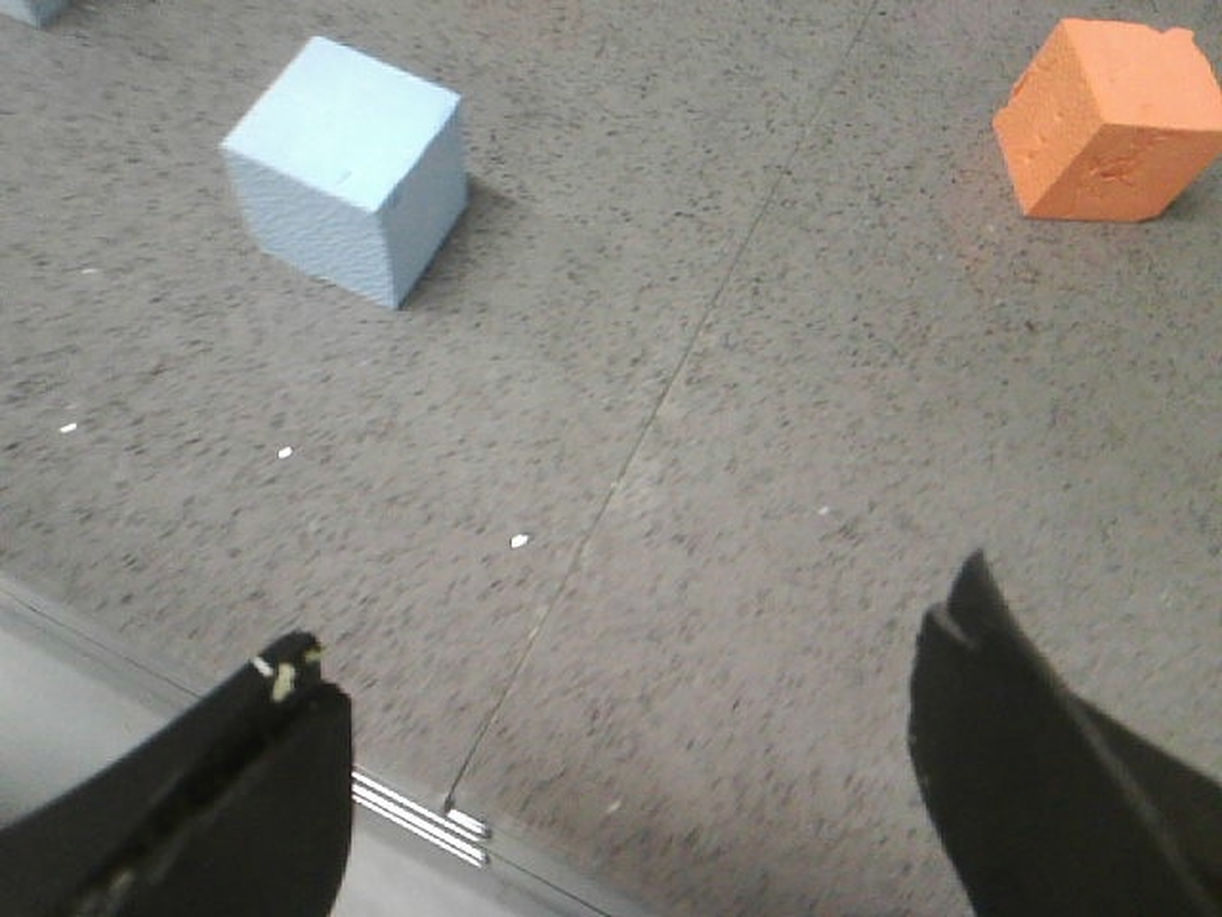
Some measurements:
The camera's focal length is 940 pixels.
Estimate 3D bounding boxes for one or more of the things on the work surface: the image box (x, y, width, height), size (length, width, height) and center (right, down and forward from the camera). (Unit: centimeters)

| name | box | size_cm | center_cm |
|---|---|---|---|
| light blue cube | [221, 38, 247, 270] | [6.3, 6.1, 6.2] | [-9.3, -10.0, 34.8] |

